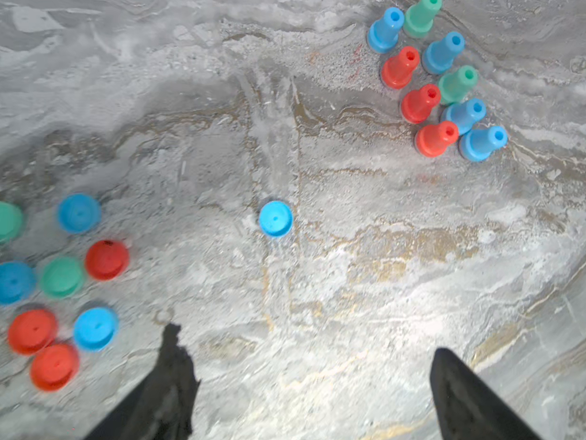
(1) Exercise: find the lateral displacement from the fingertips to the red cap at pixel (107, 255).
Solution: Left: 14.4 centimeters.
(2) In which direction and by how much should the end effector translate sideways to align with the round blue cap at pixel (276, 217)?
Solution: Left: 2.8 centimeters.
(3) Along the approach axis only, how far from the fingertips to the red cap at pixel (107, 255)?
Solution: 12.0 centimeters.
